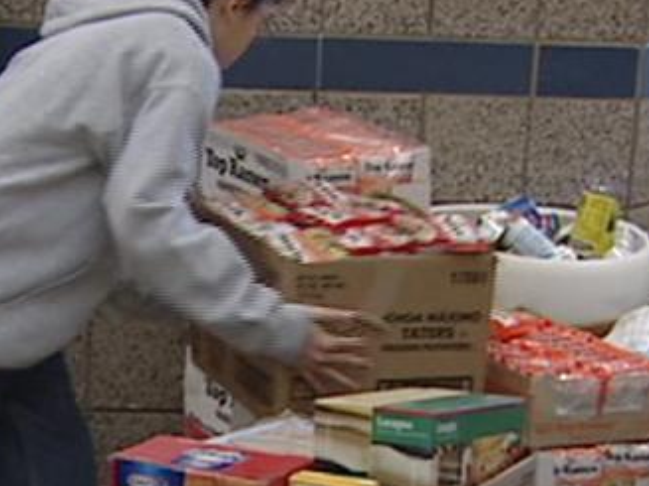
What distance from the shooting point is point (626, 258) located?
3130 millimetres

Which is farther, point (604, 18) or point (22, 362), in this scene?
point (604, 18)

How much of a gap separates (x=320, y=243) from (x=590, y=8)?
3.19 feet

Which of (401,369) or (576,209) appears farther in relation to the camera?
(576,209)

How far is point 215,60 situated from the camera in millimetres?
2612

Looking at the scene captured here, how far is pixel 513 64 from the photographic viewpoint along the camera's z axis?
3372 mm

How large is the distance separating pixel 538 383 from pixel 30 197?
0.74m

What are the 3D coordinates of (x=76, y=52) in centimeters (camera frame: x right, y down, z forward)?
(-31, -24, 248)

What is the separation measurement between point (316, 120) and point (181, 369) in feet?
1.80

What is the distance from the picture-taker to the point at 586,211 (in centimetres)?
319

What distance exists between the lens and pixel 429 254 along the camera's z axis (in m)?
2.58

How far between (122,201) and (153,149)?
0.07 m

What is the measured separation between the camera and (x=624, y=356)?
2.82m

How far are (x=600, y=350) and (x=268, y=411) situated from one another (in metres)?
0.53

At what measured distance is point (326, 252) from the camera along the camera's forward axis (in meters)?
2.55

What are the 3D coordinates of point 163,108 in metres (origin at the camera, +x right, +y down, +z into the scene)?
(-0.20, -0.17, 2.45)

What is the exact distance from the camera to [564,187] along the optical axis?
344cm

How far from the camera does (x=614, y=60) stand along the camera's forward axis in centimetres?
338

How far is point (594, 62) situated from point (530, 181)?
229mm

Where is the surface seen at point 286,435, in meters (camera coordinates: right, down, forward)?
(-0.04, 0.21, 2.18)
